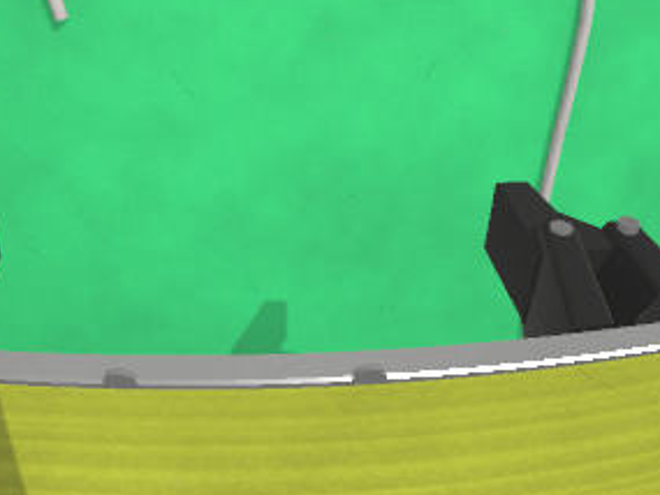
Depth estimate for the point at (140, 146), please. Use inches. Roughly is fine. ~8 inches
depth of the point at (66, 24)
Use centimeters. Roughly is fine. ~18 centimeters
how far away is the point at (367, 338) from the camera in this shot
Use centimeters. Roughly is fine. ~27 centimeters
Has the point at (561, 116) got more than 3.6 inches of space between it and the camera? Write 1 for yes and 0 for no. 1
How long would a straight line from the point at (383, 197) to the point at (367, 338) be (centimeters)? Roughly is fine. ~6 centimeters
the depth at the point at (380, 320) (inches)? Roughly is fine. ~10 inches
